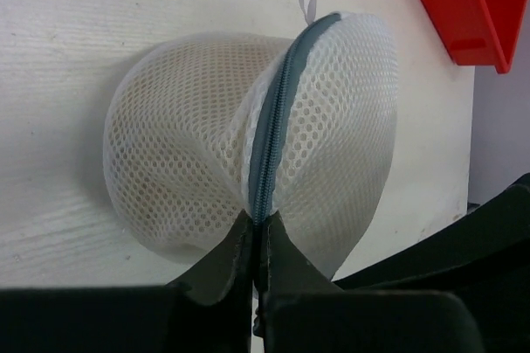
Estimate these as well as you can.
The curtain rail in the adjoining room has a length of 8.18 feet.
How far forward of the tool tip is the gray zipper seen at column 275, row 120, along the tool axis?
Close to 0.017 meters.
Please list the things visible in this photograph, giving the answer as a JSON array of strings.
["white mesh bag", "gray zipper", "black gripper", "red plastic object", "pale tabletop"]
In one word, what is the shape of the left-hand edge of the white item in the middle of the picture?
Curved
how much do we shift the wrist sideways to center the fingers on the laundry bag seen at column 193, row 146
0.032 meters left, more or less.
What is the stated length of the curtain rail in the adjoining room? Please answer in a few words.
8.18 feet
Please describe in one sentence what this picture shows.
A black gripper is positioned at the gray zipper of a white mesh bag lying on a pale surface, with part of a red plastic object at the upper right.
